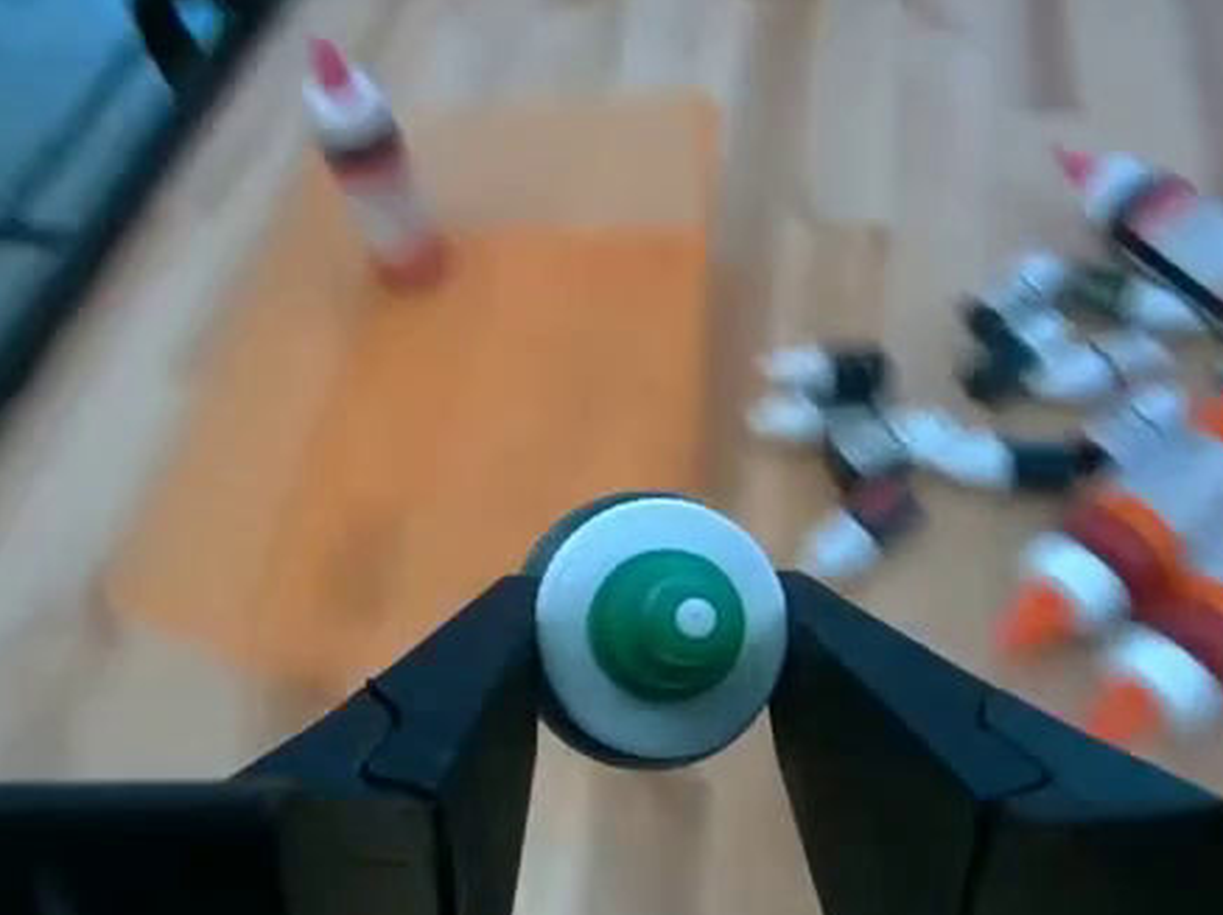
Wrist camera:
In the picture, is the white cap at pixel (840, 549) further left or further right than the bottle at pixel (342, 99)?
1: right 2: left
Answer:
1
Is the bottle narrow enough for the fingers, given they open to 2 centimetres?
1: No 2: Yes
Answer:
1
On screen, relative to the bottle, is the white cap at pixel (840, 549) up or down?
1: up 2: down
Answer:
2
